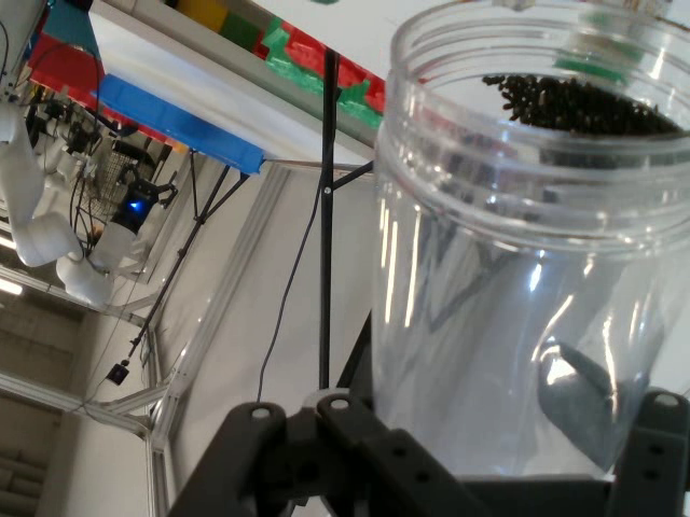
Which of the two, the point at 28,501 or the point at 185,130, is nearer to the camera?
the point at 185,130

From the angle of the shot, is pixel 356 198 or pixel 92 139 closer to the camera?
pixel 356 198

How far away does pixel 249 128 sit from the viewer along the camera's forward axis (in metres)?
1.835

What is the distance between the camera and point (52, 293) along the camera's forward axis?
5755mm

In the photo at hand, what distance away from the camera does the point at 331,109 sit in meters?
0.871

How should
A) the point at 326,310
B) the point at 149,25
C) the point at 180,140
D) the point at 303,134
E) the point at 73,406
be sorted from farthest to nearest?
the point at 73,406 → the point at 180,140 → the point at 303,134 → the point at 149,25 → the point at 326,310

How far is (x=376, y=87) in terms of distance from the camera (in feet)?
3.551

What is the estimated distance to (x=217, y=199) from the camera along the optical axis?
359.0 cm

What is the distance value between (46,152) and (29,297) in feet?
6.397

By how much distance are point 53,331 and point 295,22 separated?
555.3 cm

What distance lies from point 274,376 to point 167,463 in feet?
4.197

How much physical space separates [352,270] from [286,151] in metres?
0.421

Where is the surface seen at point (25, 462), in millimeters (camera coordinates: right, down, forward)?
(-2555, 1632, 5261)

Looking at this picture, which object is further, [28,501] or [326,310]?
[28,501]

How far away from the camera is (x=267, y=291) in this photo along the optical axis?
2.837 meters

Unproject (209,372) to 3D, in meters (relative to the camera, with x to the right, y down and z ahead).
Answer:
(-0.667, 0.559, 3.221)

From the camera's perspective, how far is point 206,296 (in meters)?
3.580

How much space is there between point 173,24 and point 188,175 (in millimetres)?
3564

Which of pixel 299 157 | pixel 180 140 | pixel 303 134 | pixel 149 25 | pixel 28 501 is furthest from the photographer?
pixel 28 501

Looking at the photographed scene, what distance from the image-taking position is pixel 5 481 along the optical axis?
5090 mm

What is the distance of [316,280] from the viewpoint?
2376mm

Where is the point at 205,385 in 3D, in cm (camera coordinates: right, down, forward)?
(-68.7, 62.2, 321.9)

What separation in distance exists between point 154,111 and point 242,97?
3.157 feet
